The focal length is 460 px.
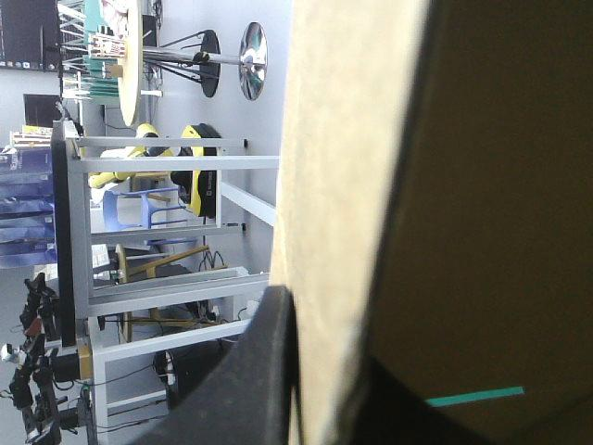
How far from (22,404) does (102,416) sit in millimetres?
332

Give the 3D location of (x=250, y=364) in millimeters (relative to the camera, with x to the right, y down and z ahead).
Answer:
(-7, 29, 80)

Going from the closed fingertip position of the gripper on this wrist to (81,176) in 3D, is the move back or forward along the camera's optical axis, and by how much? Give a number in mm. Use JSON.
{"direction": "forward", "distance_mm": 1759}

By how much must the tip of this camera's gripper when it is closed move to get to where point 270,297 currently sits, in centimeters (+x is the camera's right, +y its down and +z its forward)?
(-0.7, -0.9, -1.2)

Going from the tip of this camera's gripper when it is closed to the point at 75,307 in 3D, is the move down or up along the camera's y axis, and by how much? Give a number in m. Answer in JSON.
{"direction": "down", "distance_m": 0.414}

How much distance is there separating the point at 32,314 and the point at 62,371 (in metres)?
0.761

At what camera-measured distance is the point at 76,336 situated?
1955 millimetres

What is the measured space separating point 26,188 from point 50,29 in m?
2.067

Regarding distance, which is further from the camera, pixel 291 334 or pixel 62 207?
pixel 62 207

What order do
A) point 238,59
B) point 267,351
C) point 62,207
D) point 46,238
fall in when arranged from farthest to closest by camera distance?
1. point 238,59
2. point 46,238
3. point 62,207
4. point 267,351

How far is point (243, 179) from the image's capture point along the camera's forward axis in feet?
10.880

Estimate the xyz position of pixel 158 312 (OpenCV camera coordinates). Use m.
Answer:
(-1.073, 0.907, 3.686)

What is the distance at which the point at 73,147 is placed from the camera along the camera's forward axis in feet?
6.160

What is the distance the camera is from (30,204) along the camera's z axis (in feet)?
7.746

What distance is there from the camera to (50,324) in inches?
79.47

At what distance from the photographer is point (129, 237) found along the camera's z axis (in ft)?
11.429

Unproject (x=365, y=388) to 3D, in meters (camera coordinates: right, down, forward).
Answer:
(0.011, 0.030, 0.072)

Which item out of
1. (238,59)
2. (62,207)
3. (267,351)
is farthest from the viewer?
(238,59)

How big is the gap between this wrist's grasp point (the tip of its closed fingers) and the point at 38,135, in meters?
2.811

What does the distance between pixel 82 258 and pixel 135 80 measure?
1.033 metres

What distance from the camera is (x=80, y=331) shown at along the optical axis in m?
2.117

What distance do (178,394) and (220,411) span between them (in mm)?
2587

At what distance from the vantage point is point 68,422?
2.179 m

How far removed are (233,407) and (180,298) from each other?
7.096 ft

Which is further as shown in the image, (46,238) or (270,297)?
(46,238)

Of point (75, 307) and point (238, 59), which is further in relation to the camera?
point (238, 59)

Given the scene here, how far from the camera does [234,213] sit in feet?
11.790
